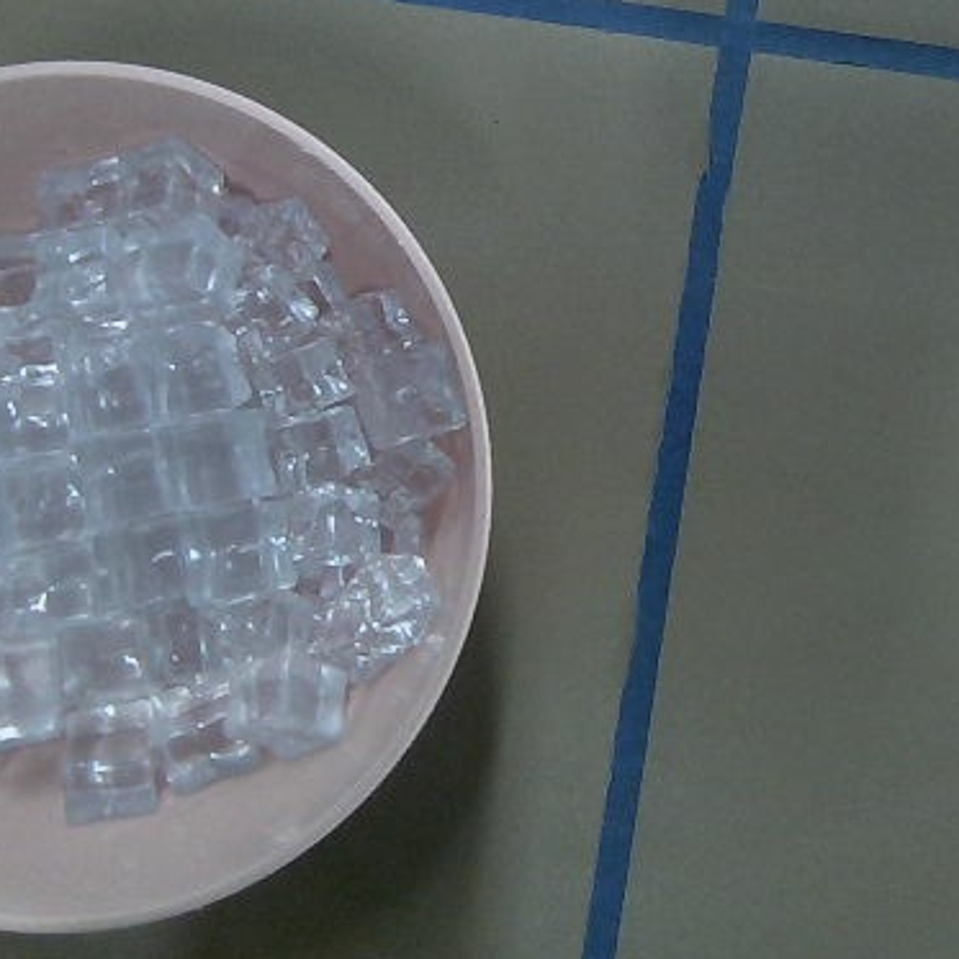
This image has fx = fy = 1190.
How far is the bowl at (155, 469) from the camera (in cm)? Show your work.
Actual span: about 19.6 cm
Endpoints: (155, 70), (155, 919)
Span in pixels = 919 - 70 = 849 px
Distance = focal length * actual span / span in pixels = 1190 * 19.6 / 849 = 27.5 cm
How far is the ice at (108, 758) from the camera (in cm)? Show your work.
Actual span: about 2.9 cm
Endpoints: (105, 705), (112, 815)
Span in pixels = sqrt((112 - 105)^2 + (815 - 705)^2) = 110 px
Distance = focal length * actual span / span in pixels = 1190 * 2.9 / 110 = 31.4 cm
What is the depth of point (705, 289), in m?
0.372
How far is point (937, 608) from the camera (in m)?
0.366
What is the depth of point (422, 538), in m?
0.328
